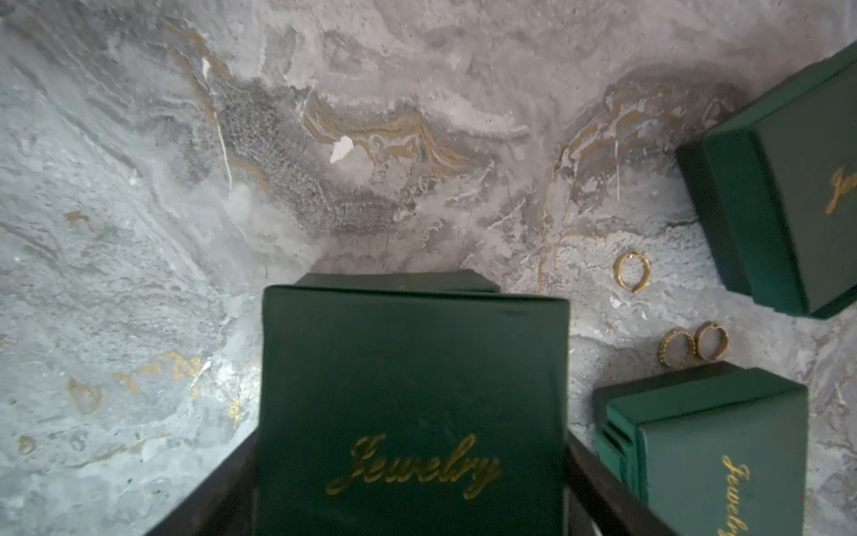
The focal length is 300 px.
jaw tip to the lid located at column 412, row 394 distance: 3.1 centimetres
